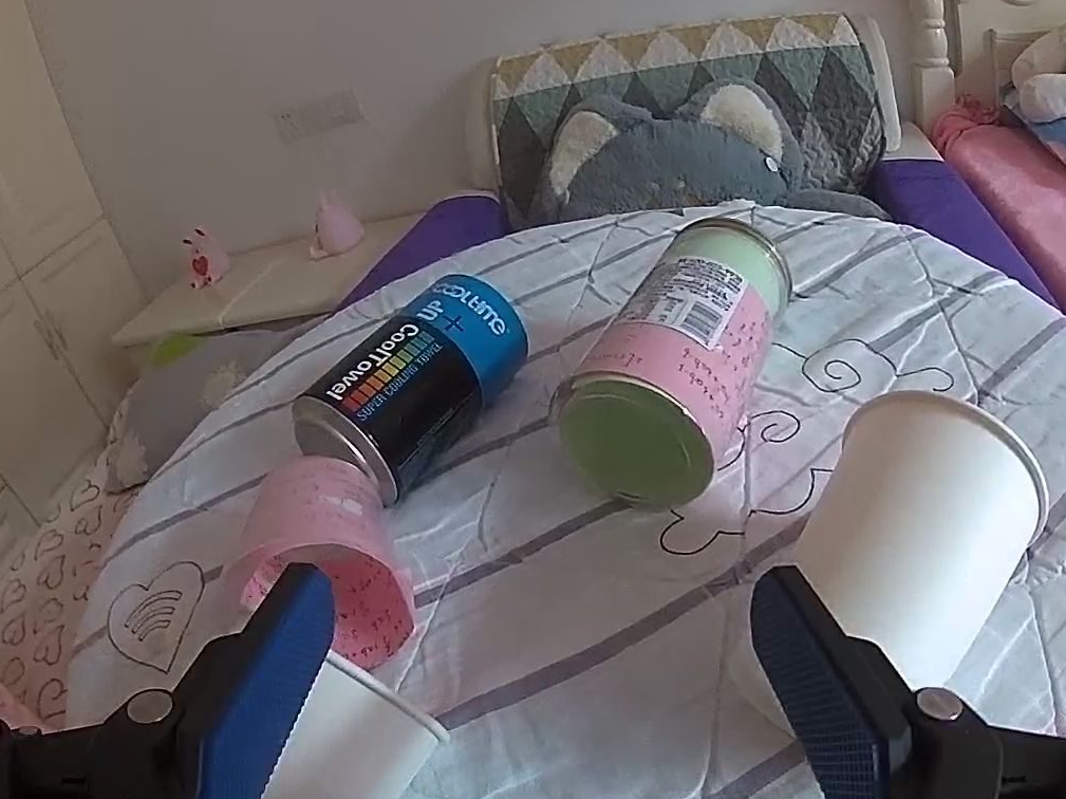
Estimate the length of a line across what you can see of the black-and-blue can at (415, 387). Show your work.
Actual span ≈ 6.2 cm
Opposite edges: (370, 337), (459, 436)
Apparent span = sqrt((459 - 370)^2 + (436 - 337)^2) = 133 px
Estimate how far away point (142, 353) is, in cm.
146.8
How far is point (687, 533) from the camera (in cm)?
24.1
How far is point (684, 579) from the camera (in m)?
0.224
